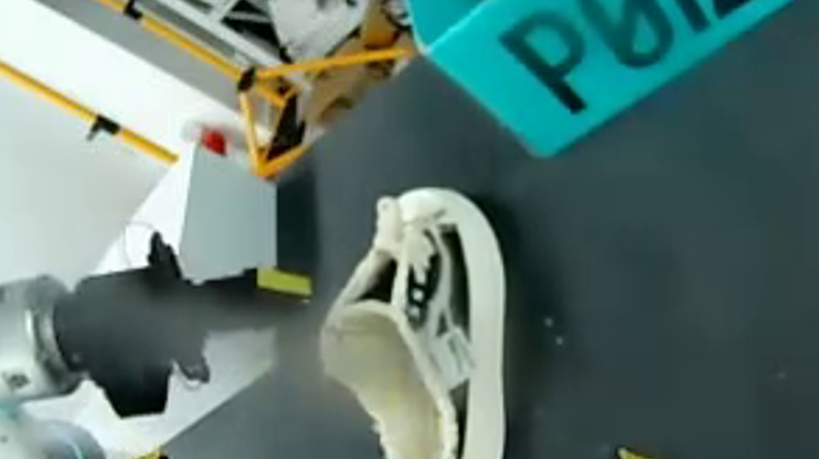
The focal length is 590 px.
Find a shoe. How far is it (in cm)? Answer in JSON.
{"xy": [426, 331], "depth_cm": 40.0}
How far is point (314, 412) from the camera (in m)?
0.577
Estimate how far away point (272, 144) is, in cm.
251.9
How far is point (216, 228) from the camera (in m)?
0.702
